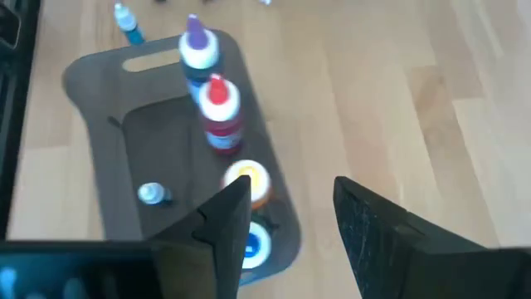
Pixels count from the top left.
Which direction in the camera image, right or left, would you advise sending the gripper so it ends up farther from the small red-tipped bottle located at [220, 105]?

right

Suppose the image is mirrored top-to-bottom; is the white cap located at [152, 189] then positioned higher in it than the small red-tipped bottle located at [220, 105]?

yes

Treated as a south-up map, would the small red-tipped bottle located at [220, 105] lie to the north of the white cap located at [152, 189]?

no

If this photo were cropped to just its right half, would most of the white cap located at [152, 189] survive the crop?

no

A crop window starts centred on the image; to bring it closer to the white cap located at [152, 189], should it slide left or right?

left

